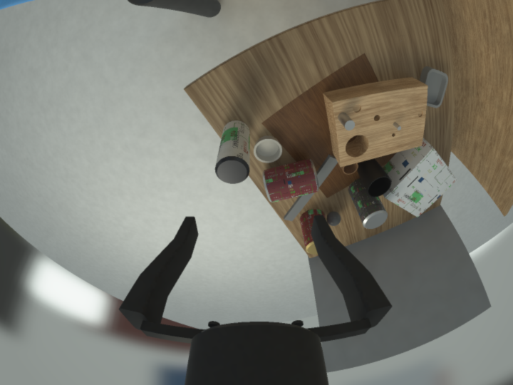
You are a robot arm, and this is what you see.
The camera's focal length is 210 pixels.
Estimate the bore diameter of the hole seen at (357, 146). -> 2.0 in
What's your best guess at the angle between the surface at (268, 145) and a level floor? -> 0°
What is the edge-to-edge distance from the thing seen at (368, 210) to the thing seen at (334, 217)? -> 2.6 in
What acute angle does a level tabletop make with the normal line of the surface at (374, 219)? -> 89°
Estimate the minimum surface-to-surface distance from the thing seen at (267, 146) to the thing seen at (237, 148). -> 0.7 in
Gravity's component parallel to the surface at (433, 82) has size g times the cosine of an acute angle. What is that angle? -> 90°
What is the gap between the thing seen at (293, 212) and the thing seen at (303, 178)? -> 0.4 in
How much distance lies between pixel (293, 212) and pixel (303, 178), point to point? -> 7.0 in
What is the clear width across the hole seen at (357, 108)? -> 0.7 in
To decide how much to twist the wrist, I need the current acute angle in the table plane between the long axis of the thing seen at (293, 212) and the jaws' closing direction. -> 68°
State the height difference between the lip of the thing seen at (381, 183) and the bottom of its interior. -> 2.8 in
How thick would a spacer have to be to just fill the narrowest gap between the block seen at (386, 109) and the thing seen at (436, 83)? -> 0.5 in
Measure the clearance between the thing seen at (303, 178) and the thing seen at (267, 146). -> 0.5 in
